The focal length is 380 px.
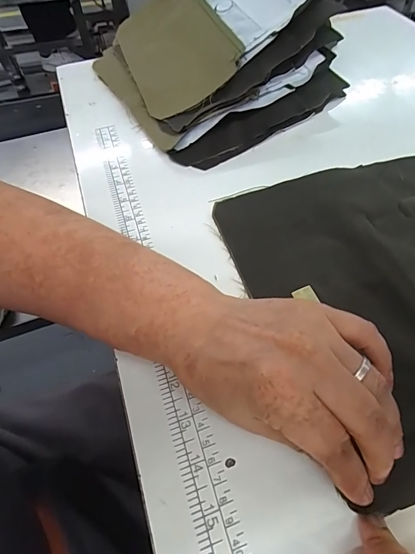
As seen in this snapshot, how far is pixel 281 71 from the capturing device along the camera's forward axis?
37.8 centimetres

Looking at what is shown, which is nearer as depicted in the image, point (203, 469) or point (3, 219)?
point (203, 469)

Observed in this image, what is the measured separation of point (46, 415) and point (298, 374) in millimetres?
326

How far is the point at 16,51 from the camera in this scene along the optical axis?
1.660 meters

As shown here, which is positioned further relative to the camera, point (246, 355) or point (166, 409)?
point (166, 409)

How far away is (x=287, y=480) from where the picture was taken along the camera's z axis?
0.212m

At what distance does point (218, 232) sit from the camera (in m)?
0.320

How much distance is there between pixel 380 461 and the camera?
0.614ft

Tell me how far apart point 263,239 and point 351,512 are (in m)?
0.188

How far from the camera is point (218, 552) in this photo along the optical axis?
0.648ft

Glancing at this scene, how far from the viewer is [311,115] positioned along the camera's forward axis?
40.6 cm

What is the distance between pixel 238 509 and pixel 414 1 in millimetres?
2829

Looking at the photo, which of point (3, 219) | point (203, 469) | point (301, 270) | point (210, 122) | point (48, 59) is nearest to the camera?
point (203, 469)

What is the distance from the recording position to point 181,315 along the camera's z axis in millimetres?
219

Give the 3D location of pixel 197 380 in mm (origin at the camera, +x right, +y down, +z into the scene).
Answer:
(-5, 56, 209)

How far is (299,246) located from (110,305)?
0.509 ft

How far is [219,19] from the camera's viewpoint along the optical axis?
0.447 m

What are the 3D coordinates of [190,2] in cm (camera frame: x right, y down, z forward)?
(-2.2, -36.4, 47.9)

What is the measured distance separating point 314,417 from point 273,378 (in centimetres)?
2.7

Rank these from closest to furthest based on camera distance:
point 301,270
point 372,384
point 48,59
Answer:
point 372,384 → point 301,270 → point 48,59

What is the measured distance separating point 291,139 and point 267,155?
4.2 centimetres

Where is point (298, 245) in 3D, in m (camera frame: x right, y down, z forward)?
(0.074, -0.026, 0.298)

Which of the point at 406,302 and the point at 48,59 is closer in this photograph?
the point at 406,302
